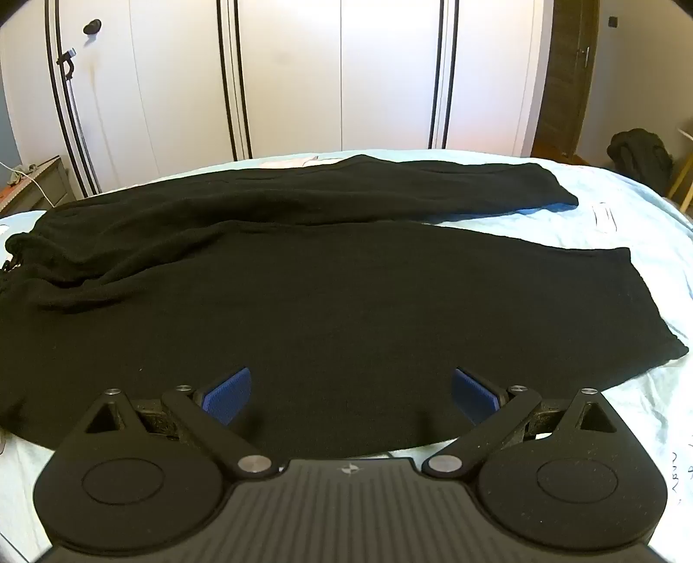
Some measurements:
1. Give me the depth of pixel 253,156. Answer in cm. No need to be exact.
Pixel 253,156 sits 114 cm from the camera.
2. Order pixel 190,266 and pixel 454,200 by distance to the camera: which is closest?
Depth-wise, of pixel 190,266 and pixel 454,200, the nearer is pixel 190,266.
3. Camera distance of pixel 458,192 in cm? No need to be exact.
The distance from the camera to pixel 458,192 is 36 cm.
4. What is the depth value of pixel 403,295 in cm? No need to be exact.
Seen from the camera, pixel 403,295 lies at a depth of 26 cm.
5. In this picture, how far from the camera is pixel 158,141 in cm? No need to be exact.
The range from the camera to pixel 158,141 is 101 cm.
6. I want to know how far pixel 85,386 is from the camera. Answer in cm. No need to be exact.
The distance from the camera to pixel 85,386 is 19 cm.
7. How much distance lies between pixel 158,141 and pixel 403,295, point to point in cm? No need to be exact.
Straight-line distance, pixel 158,141 to pixel 403,295: 129 cm.
